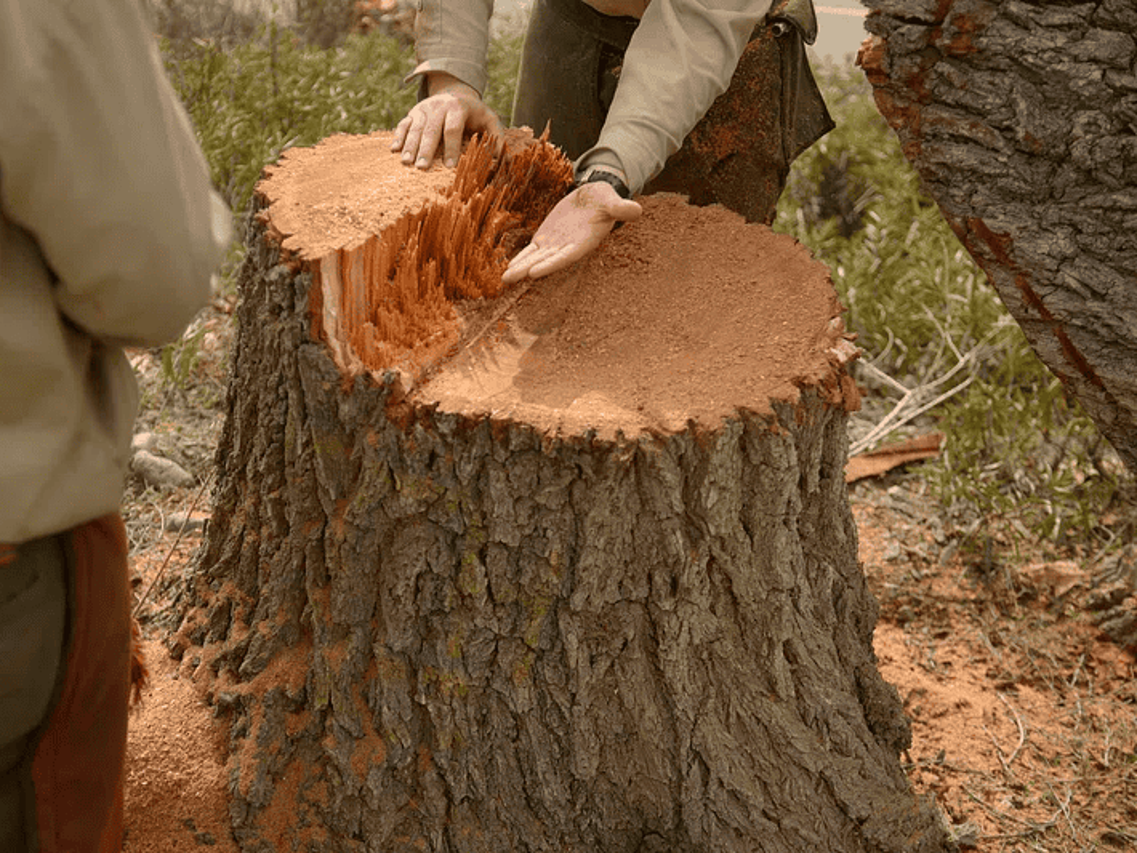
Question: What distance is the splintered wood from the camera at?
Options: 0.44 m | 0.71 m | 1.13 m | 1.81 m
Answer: 1.81 m

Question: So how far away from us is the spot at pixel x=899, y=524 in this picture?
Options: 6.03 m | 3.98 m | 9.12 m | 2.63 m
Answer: 2.63 m

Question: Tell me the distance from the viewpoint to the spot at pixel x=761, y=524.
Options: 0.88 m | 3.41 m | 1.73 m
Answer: 1.73 m

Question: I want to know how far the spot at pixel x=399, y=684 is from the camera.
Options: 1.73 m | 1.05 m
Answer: 1.73 m

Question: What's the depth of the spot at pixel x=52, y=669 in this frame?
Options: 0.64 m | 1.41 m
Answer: 1.41 m

